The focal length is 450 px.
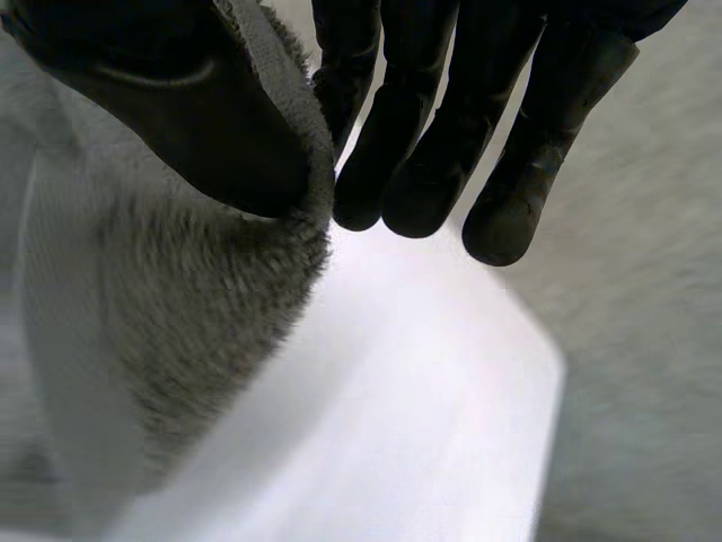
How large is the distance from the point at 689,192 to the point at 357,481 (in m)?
0.538

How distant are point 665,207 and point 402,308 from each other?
1.229ft

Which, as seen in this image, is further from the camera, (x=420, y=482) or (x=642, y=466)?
(x=642, y=466)

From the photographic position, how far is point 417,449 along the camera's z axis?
434 mm

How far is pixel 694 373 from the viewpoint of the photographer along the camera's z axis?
0.639 meters

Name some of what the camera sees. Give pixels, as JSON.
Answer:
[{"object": "towel", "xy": [170, 306]}]

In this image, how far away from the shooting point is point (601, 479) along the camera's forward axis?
780 millimetres

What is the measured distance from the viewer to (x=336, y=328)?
0.468 metres

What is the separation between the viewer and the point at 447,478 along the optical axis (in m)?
0.435

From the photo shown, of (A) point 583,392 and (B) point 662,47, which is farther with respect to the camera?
(A) point 583,392

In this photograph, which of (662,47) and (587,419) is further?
(587,419)

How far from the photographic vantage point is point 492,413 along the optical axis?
53.1 cm

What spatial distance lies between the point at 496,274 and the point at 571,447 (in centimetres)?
35.4

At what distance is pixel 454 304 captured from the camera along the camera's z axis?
60.9 cm

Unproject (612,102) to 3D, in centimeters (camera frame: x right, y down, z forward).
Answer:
(32.7, -21.1, 56.4)

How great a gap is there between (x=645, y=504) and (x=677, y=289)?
40.8cm

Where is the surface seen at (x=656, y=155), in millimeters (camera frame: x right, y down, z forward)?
(382, -143, 562)

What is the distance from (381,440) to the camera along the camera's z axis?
416 mm
